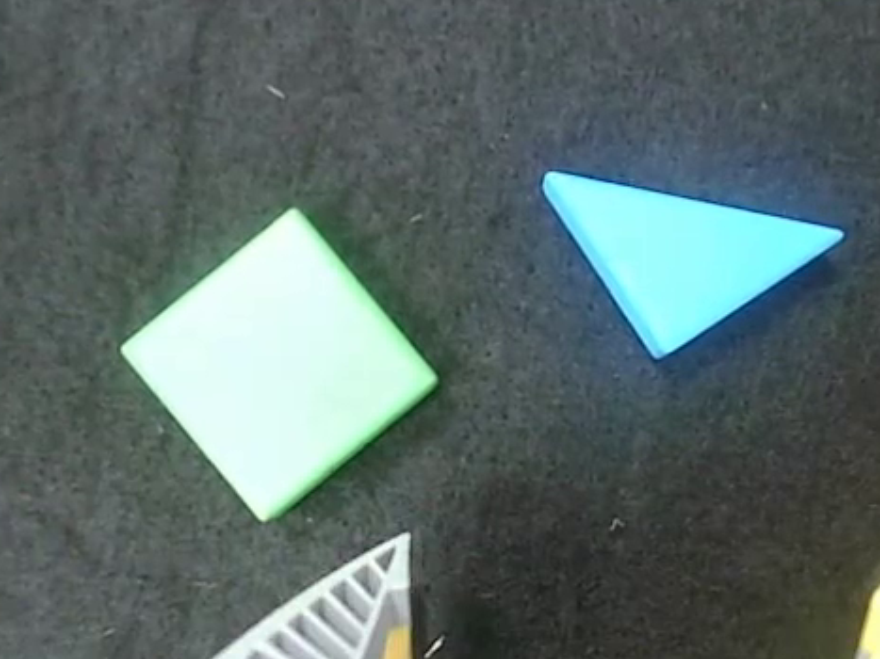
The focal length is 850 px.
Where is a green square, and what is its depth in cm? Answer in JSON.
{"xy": [279, 360], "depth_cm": 13.1}
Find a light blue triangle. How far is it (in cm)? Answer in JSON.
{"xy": [692, 260], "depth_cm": 13.3}
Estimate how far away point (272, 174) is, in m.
0.142
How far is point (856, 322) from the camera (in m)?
0.142
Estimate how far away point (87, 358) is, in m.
0.141
